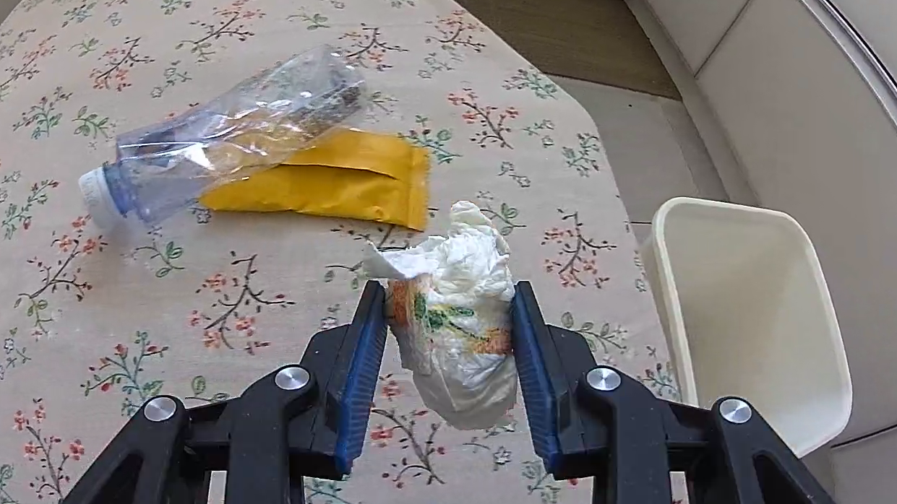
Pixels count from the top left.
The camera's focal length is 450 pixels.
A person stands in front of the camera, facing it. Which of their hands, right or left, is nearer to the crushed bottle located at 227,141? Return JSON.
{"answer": "right"}
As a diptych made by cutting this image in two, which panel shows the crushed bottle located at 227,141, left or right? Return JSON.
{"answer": "left"}
